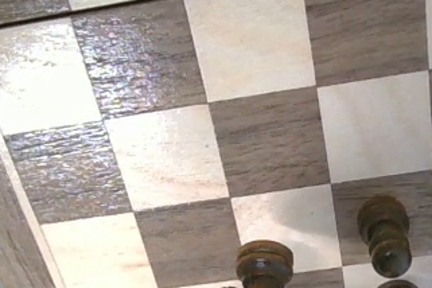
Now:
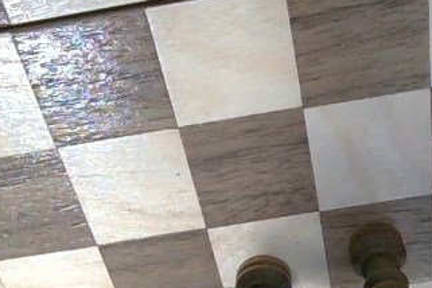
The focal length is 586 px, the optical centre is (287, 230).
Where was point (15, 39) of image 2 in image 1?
[74, 23]
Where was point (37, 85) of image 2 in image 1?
[89, 64]
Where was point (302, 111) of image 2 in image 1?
[315, 89]
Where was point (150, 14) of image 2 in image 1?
[187, 2]
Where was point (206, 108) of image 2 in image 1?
[232, 86]
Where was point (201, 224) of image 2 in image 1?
[225, 193]
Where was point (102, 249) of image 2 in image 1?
[138, 215]
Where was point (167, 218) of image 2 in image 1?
[196, 187]
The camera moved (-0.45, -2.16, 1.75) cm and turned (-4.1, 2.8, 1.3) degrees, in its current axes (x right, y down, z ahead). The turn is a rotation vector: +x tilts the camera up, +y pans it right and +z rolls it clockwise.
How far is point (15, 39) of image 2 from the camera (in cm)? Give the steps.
In image 1: (74, 23)
Lens distortion: small
Without the rotation = (74, 23) rotated by (4.1, -2.8, -1.3) degrees = (29, -25)
Disparity in y = -25 - 39 = -64 px
Pixels from centre = -25 - 230 = -255 px
Depth = (focal length * move down - pixels from centre * move ahead) / disparity = (586 * (-2.16) - (-255) * 1.75) / (-64) = (-1265.76 - (-446.25)) / (-64) = -819.51 / (-64) = 12.8 cm
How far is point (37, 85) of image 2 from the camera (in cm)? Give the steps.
In image 1: (89, 64)
Lens distortion: small
Without the rotation = (89, 64) rotated by (4.1, -2.8, -1.3) degrees = (47, 19)
Disparity in y = 19 - 85 = -66 px
Pixels from centre = 19 - 230 = -211 px
Depth = (focal length * move down - pixels from centre * move ahead) / disparity = (586 * (-2.16) - (-211) * 1.75) / (-66) = (-1265.76 - (-369.25)) / (-66) = -896.51 / (-66) = 13.6 cm
